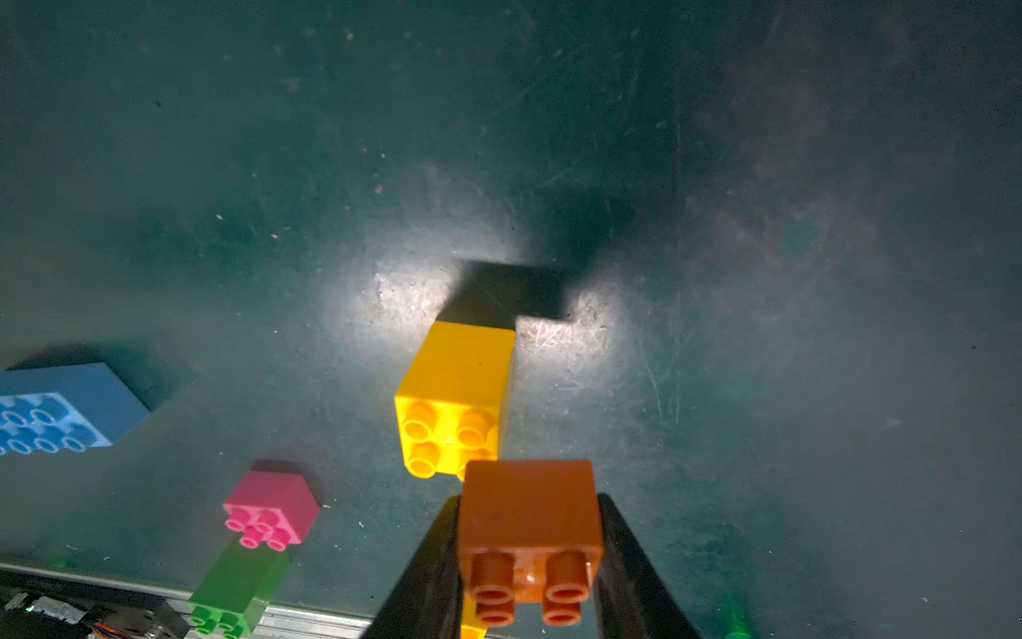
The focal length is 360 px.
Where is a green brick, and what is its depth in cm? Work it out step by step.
Pixel: (229, 602)
Edge pixels: (209, 570), (266, 608)
Span in the image = sqrt((266 - 209)^2 + (608 - 570)^2) = 69 px
True span: about 4.1 cm
Depth = focal length * true span / span in the image = 360 * 4.1 / 69 = 21.4 cm
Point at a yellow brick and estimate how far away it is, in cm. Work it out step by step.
Pixel: (452, 398)
Edge pixels: (395, 395), (506, 408)
Span in the image = sqrt((506 - 395)^2 + (408 - 395)^2) = 112 px
True span: about 3.4 cm
Depth = focal length * true span / span in the image = 360 * 3.4 / 112 = 10.9 cm
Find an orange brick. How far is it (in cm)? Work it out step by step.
Pixel: (530, 533)
Edge pixels: (457, 543), (602, 543)
Span in the image = 602 - 457 = 145 px
True span: about 2.9 cm
Depth = focal length * true span / span in the image = 360 * 2.9 / 145 = 7.2 cm
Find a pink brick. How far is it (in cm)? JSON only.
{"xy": [271, 507], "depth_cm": 18.6}
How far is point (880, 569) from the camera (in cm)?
18.9
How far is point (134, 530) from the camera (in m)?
0.261
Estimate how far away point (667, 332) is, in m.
0.132
